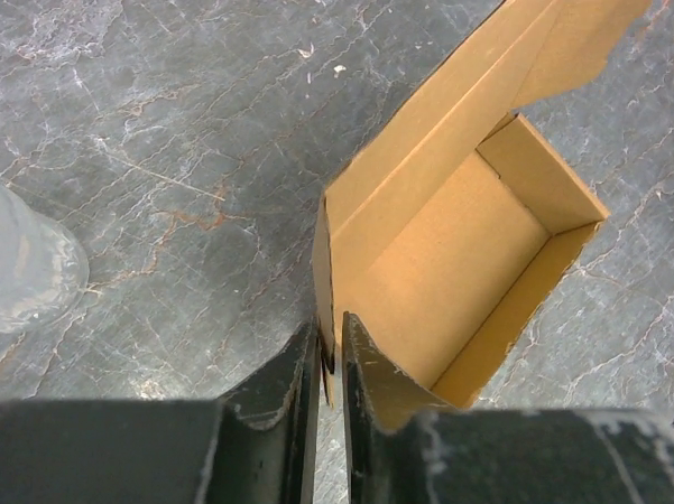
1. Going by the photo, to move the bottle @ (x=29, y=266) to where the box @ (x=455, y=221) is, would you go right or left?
Right.
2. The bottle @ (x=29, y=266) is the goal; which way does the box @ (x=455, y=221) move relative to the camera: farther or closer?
Closer.
